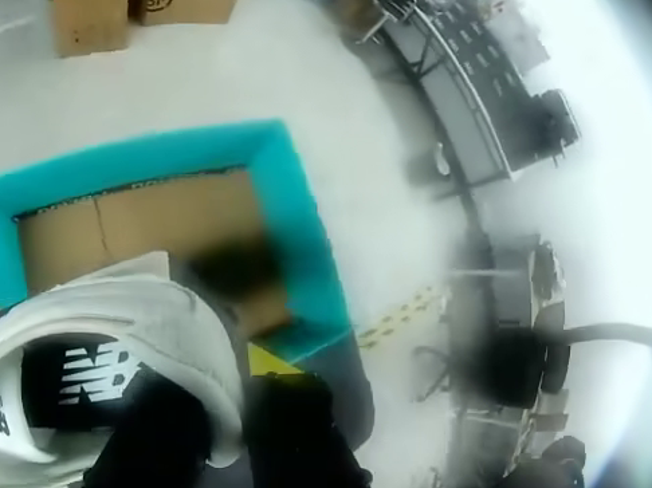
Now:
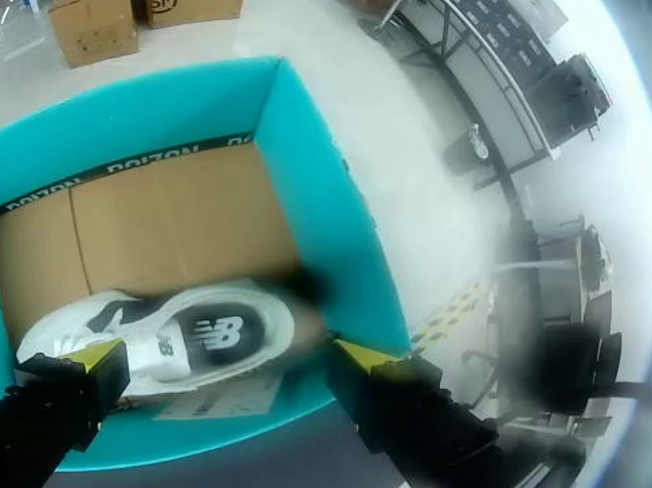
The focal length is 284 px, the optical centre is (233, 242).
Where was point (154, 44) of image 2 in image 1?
[144, 42]
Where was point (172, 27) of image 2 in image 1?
[163, 26]
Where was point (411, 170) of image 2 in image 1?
[373, 181]
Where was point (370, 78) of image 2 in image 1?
[345, 91]
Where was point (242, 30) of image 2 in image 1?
[230, 35]
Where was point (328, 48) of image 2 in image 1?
[308, 60]
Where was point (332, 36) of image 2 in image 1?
[313, 48]
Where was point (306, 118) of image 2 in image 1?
[290, 170]
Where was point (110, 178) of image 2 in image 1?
[130, 192]
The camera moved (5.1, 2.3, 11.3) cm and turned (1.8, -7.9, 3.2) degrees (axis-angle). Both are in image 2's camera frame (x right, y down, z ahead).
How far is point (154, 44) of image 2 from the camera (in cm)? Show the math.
In image 1: (144, 42)
Lens distortion: too large to triangulate
Depth by eye ~ 132.0 cm
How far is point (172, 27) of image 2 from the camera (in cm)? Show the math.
In image 1: (163, 26)
Lens distortion: too large to triangulate
Depth by eye ~ 136.9 cm
